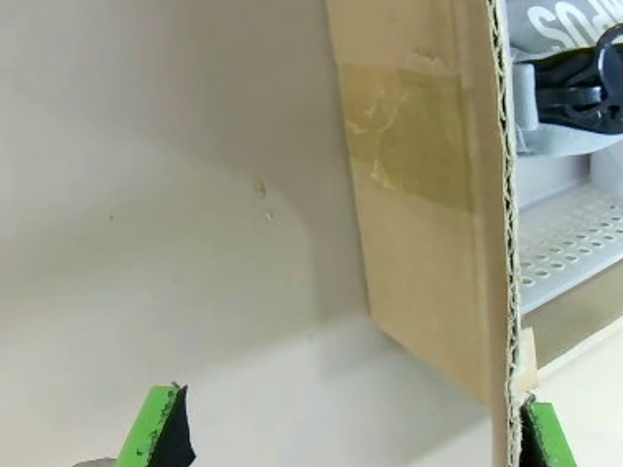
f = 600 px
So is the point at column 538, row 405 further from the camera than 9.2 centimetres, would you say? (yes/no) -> Yes
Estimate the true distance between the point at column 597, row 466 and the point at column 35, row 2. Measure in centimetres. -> 37.0 centimetres
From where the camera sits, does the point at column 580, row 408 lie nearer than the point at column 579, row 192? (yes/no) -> Yes
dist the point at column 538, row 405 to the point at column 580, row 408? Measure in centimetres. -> 19.0 centimetres
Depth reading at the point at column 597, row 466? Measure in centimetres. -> 29.9 centimetres
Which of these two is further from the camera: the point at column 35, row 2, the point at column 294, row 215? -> The point at column 294, row 215
